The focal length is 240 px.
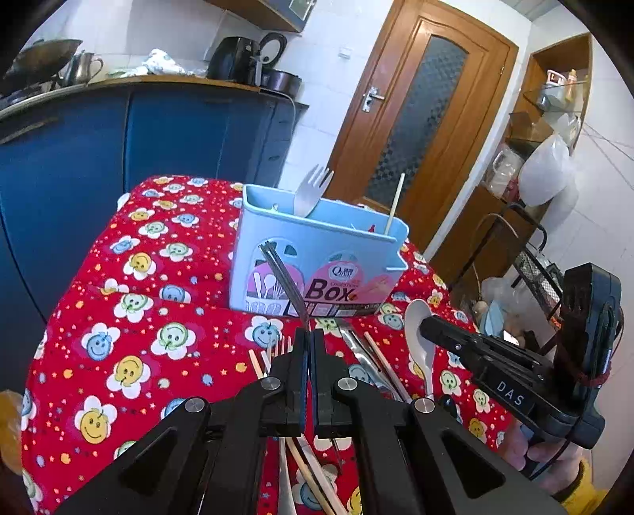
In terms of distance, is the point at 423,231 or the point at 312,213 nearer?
the point at 312,213

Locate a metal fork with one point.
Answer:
(283, 277)

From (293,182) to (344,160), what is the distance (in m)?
0.406

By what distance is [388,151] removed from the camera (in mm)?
1347

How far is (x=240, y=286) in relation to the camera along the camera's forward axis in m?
0.224

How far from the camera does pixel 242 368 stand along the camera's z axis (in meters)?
0.186

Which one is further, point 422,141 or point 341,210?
point 422,141

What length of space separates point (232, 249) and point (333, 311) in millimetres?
149

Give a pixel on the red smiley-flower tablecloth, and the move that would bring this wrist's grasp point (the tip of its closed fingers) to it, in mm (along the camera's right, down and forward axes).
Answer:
(119, 317), offset (-179, 8, 43)

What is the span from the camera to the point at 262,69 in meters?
1.043

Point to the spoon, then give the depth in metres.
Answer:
(418,321), 0.185 metres

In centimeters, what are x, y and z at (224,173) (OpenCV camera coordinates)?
(-38.9, -43.7, 98.7)

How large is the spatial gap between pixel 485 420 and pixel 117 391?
1.231 feet

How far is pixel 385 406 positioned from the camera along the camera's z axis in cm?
6.7

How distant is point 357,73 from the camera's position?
1.131 meters

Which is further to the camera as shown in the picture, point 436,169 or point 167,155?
point 436,169

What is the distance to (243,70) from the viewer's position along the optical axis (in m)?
0.854

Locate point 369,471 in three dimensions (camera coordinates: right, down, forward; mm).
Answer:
(14, 49, 44)

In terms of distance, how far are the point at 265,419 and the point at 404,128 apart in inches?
62.86

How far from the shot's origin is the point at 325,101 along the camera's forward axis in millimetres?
1289
